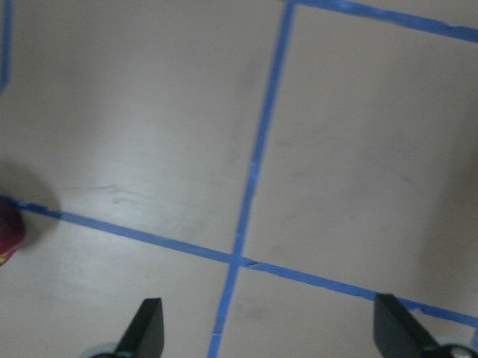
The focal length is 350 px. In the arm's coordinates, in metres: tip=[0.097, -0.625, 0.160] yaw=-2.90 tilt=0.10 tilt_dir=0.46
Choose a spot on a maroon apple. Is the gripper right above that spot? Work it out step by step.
Maroon apple: at (12, 227)
Where the gripper would land: (270, 218)
Gap right in the picture ≈ -0.243 m
Gap up in the picture ≈ -0.006 m
Picture right, in the arm's axes = (cos(yaw), sin(yaw)) = (cos(-2.90), sin(-2.90)) = (-0.971, -0.239)
Picture up, in the arm's axes = (-sin(yaw), cos(yaw)) = (0.239, -0.971)
Move = gap right × picture right + gap up × picture up = -0.243 × (-0.971, -0.239) + (-0.006) × (0.239, -0.971) = (0.235, 0.064) m
New position = tip + move = (0.097, -0.625) + (0.235, 0.064) = (0.332, -0.561) m
Distance to move = √(0.235² + 0.064²) = 0.244 m
Lined up (within 0.02 m)? 0.244 ≥ 0.02, so no
